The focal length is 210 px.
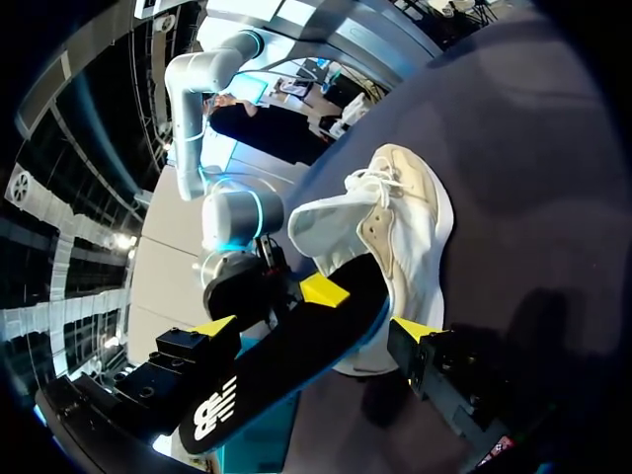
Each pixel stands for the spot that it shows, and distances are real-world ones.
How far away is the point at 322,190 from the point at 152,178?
7.270 m

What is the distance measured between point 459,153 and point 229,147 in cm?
196.1

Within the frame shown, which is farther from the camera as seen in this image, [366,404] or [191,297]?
[191,297]

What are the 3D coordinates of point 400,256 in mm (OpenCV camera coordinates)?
(70, 12, 159)

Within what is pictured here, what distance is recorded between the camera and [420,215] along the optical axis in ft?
0.567

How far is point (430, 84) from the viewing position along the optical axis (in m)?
0.269

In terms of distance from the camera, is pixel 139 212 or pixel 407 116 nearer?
pixel 407 116

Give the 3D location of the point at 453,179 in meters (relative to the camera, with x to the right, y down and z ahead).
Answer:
(0.170, -0.077, 0.205)

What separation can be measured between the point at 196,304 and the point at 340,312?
7.568ft

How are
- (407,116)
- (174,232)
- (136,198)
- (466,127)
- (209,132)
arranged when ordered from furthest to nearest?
(136,198), (174,232), (209,132), (407,116), (466,127)

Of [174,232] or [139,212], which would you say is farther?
[139,212]

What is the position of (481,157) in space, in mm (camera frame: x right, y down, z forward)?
(195, -99, 170)

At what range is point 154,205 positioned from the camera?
66.66 inches

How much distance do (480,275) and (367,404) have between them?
0.670ft

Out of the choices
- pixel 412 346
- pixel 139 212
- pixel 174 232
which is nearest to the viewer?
pixel 412 346

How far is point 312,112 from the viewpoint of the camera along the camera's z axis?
2.679 meters

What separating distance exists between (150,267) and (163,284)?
0.240 metres

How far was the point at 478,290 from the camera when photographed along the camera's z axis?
147mm

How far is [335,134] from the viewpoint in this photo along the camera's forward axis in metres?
2.365

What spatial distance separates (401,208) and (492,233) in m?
0.100

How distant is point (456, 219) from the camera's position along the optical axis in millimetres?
192

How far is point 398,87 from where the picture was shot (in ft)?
1.194

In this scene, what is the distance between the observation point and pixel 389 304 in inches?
6.00
